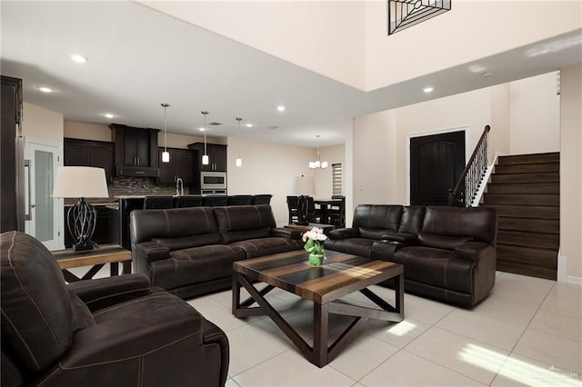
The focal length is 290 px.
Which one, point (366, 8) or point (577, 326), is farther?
point (366, 8)

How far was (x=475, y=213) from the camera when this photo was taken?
11.3ft

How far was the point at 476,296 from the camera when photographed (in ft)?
9.34

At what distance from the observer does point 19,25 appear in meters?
2.67

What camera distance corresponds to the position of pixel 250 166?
8695mm

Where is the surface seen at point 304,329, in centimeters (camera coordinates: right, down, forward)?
(11, 114, 246)

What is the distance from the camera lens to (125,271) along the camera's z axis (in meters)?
2.67

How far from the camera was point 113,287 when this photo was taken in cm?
185

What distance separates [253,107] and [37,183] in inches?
157

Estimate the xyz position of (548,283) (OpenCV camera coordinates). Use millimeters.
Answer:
(3192, 1120, 3619)

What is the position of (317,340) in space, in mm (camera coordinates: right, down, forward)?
(180, 987, 1964)

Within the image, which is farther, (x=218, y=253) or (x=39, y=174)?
(x=39, y=174)

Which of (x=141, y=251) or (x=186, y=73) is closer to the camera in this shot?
(x=141, y=251)

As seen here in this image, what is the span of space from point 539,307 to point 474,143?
4.26 metres

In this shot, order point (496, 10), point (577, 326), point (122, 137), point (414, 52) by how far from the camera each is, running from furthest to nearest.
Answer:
point (122, 137)
point (414, 52)
point (496, 10)
point (577, 326)

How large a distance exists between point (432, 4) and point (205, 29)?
330 cm

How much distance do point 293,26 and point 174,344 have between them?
11.6 feet

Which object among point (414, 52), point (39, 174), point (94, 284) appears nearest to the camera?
point (94, 284)

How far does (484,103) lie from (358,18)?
3602 millimetres

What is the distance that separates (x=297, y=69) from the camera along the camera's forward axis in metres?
3.66

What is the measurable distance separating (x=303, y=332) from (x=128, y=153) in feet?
20.0

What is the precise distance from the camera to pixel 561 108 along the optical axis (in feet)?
12.2

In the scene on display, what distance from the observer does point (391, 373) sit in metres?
1.88
